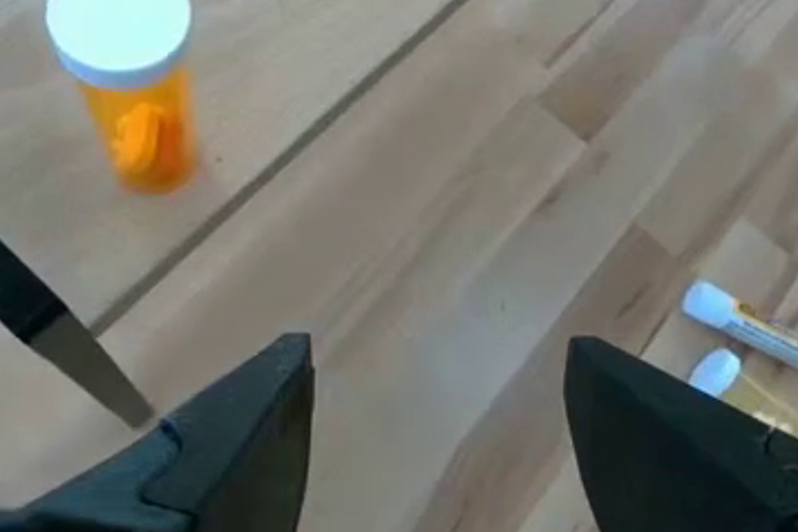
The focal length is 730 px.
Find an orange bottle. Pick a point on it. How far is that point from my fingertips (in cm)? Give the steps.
Where the fingertips would meet: at (453, 371), depth ≈ 11.0 cm
Orange bottle: at (117, 12), depth ≈ 13.5 cm
Forward = object depth - fingertip depth = 13.5 - 11.0 = 2.5 cm
Right of the fingertips ≈ -6.1 cm
Down from the fingertips ≈ -6.3 cm
Distance = √(forward² + right² + down²) = √(2.5² + (-6.1)² + (-6.3)²) = 9.1 cm
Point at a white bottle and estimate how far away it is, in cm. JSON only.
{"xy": [711, 305], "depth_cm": 36.3}
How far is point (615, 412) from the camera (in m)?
0.09
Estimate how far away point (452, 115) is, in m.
0.38
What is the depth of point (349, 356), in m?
0.33
